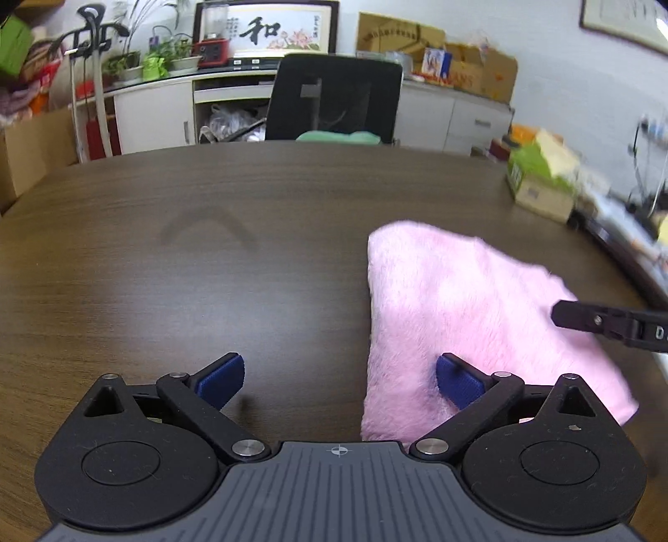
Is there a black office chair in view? yes
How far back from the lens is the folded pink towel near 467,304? 7.3 in
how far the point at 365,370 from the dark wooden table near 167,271 6.4 in
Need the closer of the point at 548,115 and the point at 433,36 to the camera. the point at 548,115
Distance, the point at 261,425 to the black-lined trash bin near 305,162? I can't spot any black-lined trash bin.
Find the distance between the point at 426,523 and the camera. 1.5 in
